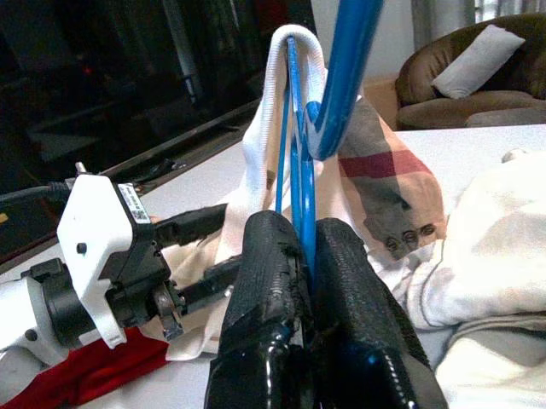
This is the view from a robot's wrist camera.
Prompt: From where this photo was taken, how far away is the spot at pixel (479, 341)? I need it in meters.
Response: Roughly 0.217 m from the viewpoint.

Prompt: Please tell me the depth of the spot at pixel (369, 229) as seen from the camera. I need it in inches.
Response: 11.0 in, roughly.

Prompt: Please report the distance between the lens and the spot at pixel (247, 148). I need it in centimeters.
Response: I'd estimate 22.2 cm.

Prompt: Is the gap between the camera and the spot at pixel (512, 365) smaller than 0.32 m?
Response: Yes

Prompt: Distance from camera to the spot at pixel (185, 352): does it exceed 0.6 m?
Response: No

